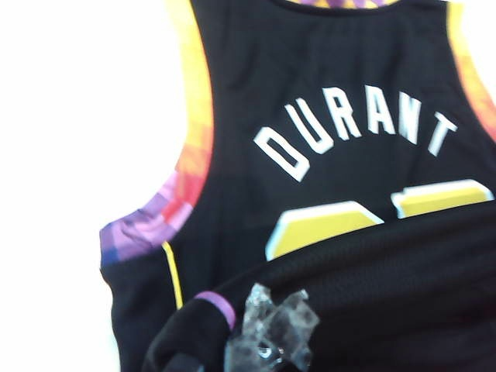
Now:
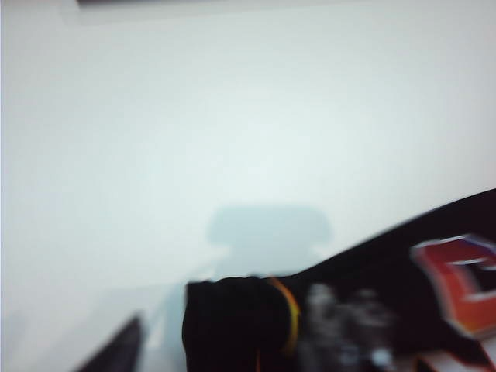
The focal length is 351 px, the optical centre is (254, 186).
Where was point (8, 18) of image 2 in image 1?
out of view
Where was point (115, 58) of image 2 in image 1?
out of view
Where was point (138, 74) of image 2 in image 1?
out of view
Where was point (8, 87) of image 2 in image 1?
out of view
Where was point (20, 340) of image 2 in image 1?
out of view
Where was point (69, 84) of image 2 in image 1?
out of view
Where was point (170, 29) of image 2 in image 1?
out of view
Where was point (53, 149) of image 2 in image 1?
out of view
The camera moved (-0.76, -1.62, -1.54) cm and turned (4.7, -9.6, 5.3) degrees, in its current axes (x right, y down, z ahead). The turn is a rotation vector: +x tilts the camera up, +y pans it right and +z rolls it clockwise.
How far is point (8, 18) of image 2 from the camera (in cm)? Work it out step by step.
Match in image 1: out of view, so can't triangulate
Depth: about 28.9 cm
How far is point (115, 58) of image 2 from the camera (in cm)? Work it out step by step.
Match in image 1: out of view, so can't triangulate
Depth: about 29.0 cm
